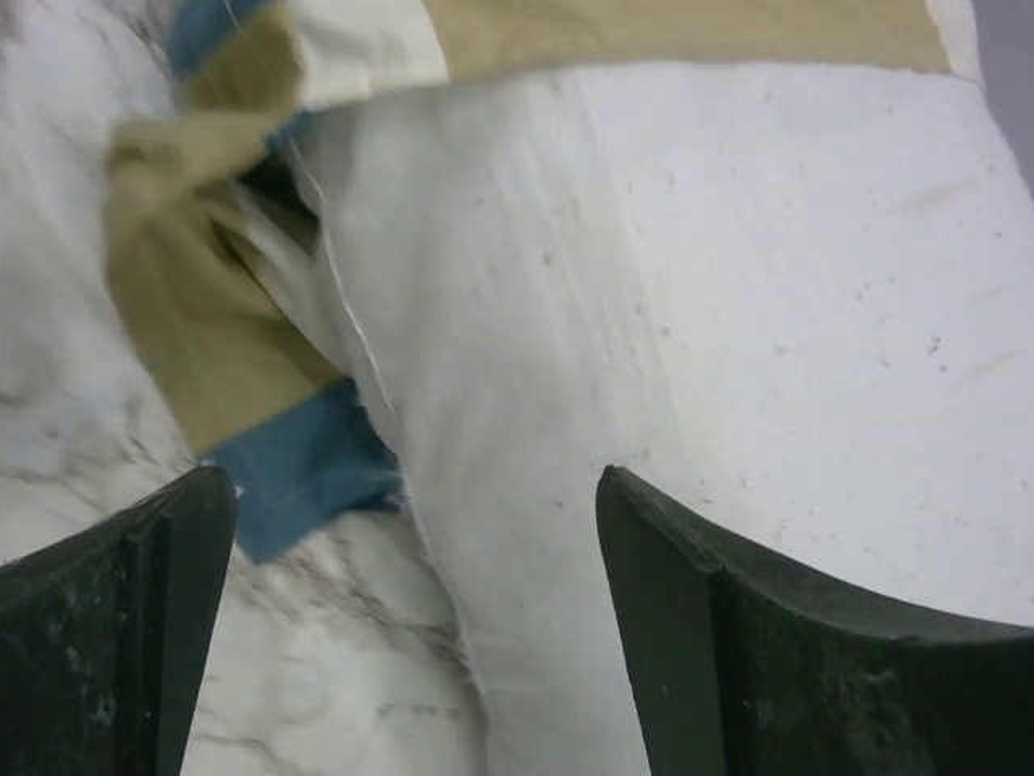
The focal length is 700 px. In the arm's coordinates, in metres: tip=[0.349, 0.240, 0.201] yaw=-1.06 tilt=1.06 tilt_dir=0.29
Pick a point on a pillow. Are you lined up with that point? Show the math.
Pillow: pixel (697, 274)
Spot straight below the gripper: (283, 488)
Offset right in the picture ≈ 0.087 m
Offset up in the picture ≈ 0.057 m
Picture right, in the arm's axes = (cos(yaw), sin(yaw)) = (cos(-1.06), sin(-1.06)) = (0.489, -0.872)
Picture up, in the arm's axes = (-sin(yaw), cos(yaw)) = (0.872, 0.489)
Move = offset right × picture right + offset up × picture up = 0.087 × (0.489, -0.872) + 0.057 × (0.872, 0.489) = (0.092, -0.048) m
New position = tip + move = (0.349, 0.240) + (0.092, -0.048) = (0.441, 0.192) m
Length of the move = √(0.092² + (-0.048)²) = 0.104 m
Lined up (within 0.02 m)? 0.104 ≥ 0.02, so no
